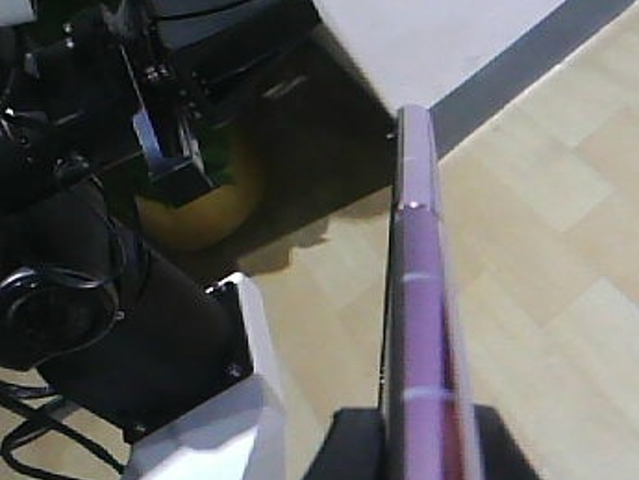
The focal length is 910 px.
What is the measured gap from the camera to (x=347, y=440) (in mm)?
104

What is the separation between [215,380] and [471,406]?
439 mm

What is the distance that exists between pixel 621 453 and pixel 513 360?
23.1 cm

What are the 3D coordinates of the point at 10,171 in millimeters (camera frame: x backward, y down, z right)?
(-430, -31, -137)

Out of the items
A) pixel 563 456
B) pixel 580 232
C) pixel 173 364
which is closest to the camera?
pixel 173 364

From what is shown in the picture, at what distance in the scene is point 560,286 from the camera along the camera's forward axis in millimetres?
1412

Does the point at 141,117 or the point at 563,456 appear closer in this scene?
the point at 141,117

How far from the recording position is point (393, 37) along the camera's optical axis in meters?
1.539

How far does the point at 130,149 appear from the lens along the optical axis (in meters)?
0.435

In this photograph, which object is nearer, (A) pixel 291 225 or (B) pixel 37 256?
(B) pixel 37 256

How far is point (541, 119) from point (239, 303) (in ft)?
3.876

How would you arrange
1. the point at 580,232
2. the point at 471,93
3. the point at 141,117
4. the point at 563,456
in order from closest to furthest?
the point at 141,117 → the point at 563,456 → the point at 580,232 → the point at 471,93

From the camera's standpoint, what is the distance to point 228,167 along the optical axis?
1661mm

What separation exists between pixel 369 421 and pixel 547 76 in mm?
1670

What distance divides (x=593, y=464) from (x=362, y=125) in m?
0.912

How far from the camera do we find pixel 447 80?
1.626 m

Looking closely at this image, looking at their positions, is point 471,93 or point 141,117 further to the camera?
point 471,93

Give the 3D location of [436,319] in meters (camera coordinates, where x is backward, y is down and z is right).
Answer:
(-0.123, 0.011, 0.016)

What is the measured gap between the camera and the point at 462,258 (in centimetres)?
151.4

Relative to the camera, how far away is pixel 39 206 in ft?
1.471

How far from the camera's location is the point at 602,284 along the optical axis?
1372mm

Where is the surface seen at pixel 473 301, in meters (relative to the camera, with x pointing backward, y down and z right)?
(-1.478, 0.100, 0.251)

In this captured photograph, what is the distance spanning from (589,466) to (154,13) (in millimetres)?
996
